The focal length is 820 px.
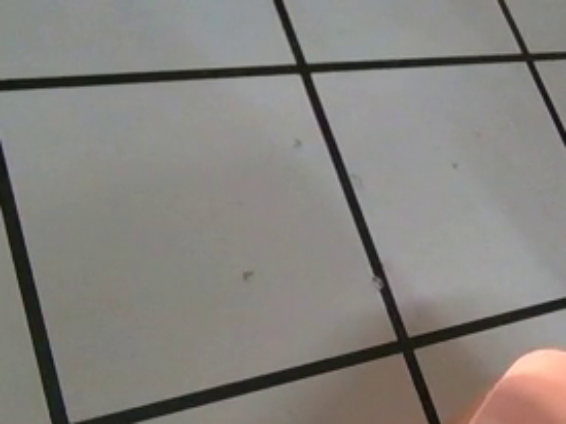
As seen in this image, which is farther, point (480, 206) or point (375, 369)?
point (480, 206)

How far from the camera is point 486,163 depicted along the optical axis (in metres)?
0.29

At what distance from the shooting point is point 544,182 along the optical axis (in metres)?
0.29

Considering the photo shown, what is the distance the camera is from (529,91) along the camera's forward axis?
0.31 meters

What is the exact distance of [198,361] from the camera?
0.727ft

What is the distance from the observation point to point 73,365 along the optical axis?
0.694 ft

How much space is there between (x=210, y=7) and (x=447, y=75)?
89mm

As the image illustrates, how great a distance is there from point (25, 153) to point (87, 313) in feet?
0.16

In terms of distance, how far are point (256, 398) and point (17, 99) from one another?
0.11 metres

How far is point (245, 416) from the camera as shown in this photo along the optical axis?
21.8cm

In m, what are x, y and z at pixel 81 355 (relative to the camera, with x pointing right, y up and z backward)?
(-0.051, -0.037, -0.213)

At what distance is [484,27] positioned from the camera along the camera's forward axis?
0.32 metres

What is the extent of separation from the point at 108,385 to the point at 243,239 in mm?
58

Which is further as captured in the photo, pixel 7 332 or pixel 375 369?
pixel 375 369

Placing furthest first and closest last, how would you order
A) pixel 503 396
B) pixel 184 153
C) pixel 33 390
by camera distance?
pixel 184 153 > pixel 503 396 > pixel 33 390

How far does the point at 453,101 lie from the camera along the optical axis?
0.970 ft

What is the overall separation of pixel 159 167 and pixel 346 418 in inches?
3.57

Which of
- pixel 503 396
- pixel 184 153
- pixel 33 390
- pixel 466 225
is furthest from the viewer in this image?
pixel 466 225

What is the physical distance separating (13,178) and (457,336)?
13.7cm

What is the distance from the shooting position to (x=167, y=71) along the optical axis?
0.859 feet

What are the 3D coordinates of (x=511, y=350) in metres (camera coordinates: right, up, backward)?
(0.074, -0.045, -0.254)

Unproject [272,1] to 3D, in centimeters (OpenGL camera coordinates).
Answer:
(-0.3, 7.3, -28.9)
